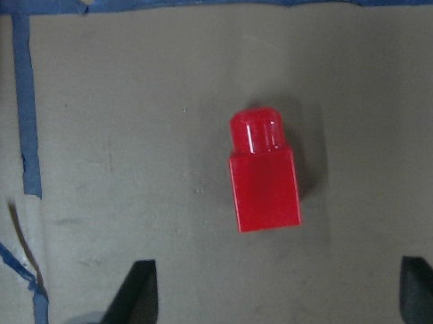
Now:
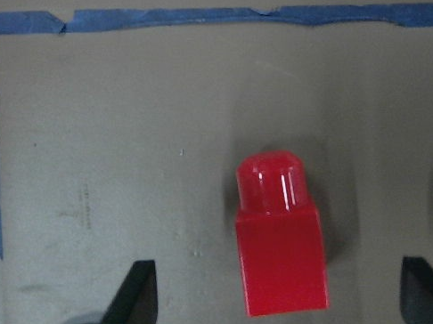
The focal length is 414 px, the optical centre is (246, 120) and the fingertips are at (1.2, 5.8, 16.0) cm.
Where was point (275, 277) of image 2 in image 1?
[260, 202]
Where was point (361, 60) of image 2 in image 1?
[328, 33]
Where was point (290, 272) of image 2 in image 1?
[271, 198]
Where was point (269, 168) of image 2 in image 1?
[255, 120]
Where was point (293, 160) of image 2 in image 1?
[274, 114]
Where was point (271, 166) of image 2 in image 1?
[256, 118]
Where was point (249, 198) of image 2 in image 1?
[240, 144]
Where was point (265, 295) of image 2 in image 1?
[252, 215]
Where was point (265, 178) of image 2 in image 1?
[252, 128]
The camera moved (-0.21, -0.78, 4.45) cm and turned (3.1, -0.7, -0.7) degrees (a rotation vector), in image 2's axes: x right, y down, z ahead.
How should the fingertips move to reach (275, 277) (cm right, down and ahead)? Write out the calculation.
In image 1: (260, 202)
Lens distortion: small
Corrected for the turn = (260, 202) rotated by (-3.1, 0.7, 0.7) degrees = (264, 226)
Parallax in y = 226 - 277 = -51 px
Pixels from centre = 226 - 120 = 106 px
Depth = (focal length * move down - pixels from centre * move ahead) / parallax = (414 * (-0.78) - 106 * 4.45) / (-51) = (-322.92 - 471.7) / (-51) = -794.62 / (-51) = 15.6 cm
Right of the camera = (x - centre x) * depth / focal length = (275 - 246) * 15.6 / 414 = 1.1 cm
Down from the camera = (y - centre y) * depth / focal length = (277 - 120) * 15.6 / 414 = 5.9 cm
Offset = (right, down, depth) - fingertips = (1.1, 5.9, 15.6) - (1.2, 5.8, 16.0) = (-0.1, 0.1, -0.4) cm
Between the fingers? yes
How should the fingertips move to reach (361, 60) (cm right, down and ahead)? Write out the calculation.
In image 1: (328, 33)
Lens distortion: small
Corrected for the turn = (328, 33) rotated by (-3.1, 0.7, 0.7) degrees = (333, 57)
Parallax in x = 333 - 361 = -28 px
Pixels from centre = 333 - 246 = 87 px
Depth = (focal length * move right - pixels from centre * move ahead) / parallax = (414 * (-0.21) - 87 * 4.45) / (-28) = (-86.94 - 387.15) / (-28) = -474.09 / (-28) = 16.9 cm
Right of the camera = (x - centre x) * depth / focal length = (361 - 246) * 16.9 / 414 = 4.7 cm
Down from the camera = (y - centre y) * depth / focal length = (60 - 120) * 16.9 / 414 = -2.4 cm
Offset = (right, down, depth) - fingertips = (4.7, -2.4, 16.9) - (1.2, 5.8, 16.0) = (3.5, -8.2, 0.9) cm
Between the fingers? no
